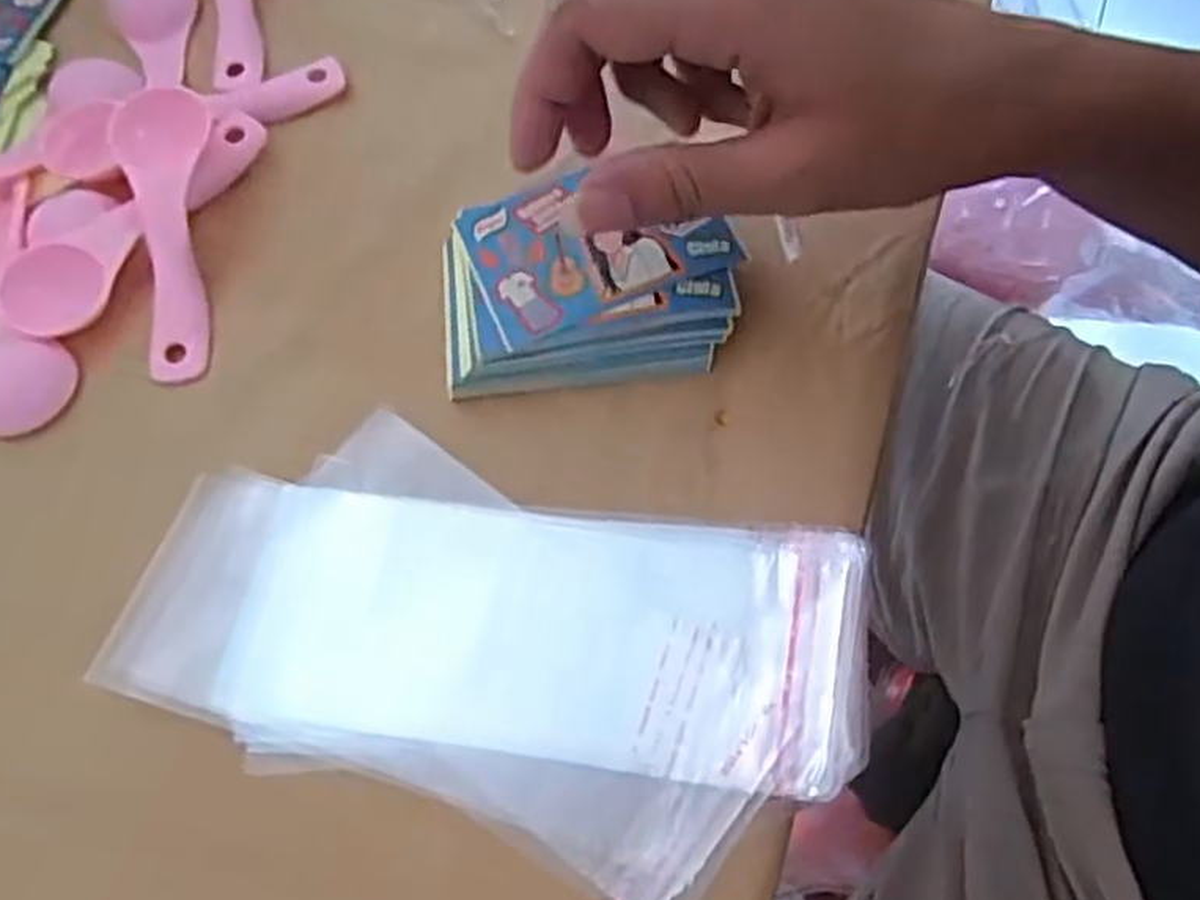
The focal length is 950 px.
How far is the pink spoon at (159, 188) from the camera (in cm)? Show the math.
Opposite edges: (159, 86), (159, 382)
Physical size across the view: about 10.9 cm
Size in pixels = 382 - 86 = 296 px
Depth = focal length * physical size / size in pixels = 950 * 10.9 / 296 = 35.0 cm
